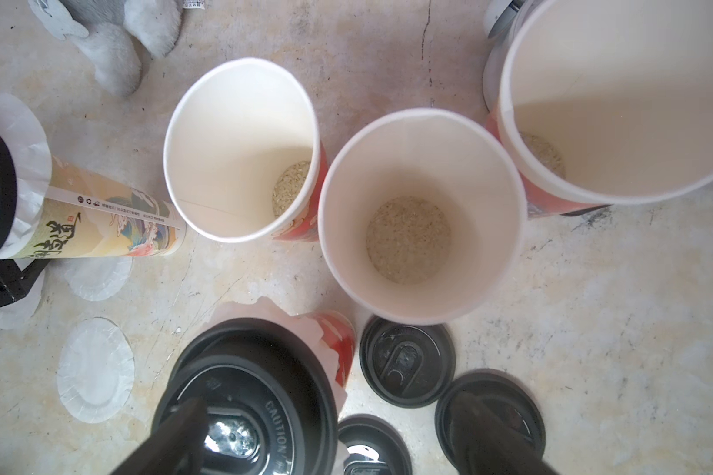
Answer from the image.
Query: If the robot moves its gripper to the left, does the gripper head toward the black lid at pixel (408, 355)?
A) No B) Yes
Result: A
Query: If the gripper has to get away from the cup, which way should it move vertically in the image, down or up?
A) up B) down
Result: B
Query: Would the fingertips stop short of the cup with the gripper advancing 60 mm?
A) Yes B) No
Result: A
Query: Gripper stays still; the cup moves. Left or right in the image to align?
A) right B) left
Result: B
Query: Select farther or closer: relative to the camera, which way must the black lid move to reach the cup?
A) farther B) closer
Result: B
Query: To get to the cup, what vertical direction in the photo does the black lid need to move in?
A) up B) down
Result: A
